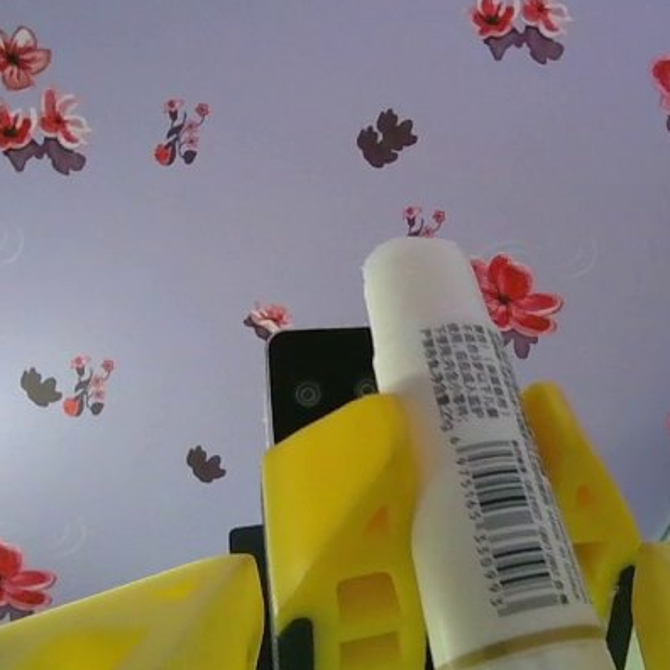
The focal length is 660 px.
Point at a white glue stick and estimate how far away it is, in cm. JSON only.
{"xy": [521, 657], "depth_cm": 8.5}
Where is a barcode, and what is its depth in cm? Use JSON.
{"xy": [518, 564], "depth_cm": 9.2}
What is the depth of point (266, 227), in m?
0.638
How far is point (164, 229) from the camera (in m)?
0.634
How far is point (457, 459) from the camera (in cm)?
10.1
